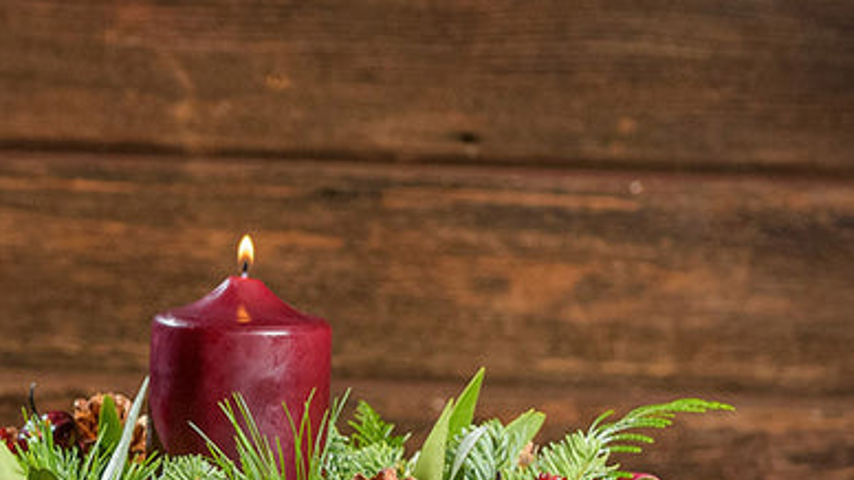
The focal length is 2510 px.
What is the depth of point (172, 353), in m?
1.170
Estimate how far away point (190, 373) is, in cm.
116.4
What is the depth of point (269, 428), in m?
1.167
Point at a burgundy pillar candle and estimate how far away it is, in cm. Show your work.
Position in the image: (238, 368)
Opposite edges: (150, 375), (329, 364)
Size in pixels = sqrt((329 - 150)^2 + (375 - 364)^2) = 179 px
Actual size: about 8.3 cm
Distance = focal length * actual size / size in pixels = 2510 * 8.3 / 179 = 116.4 cm
